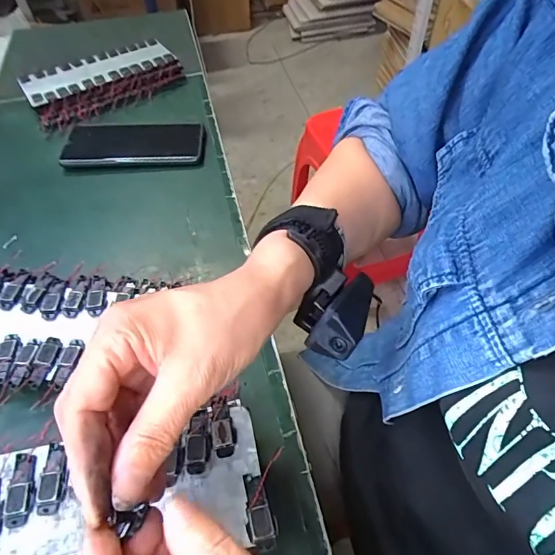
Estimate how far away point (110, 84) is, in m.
0.571
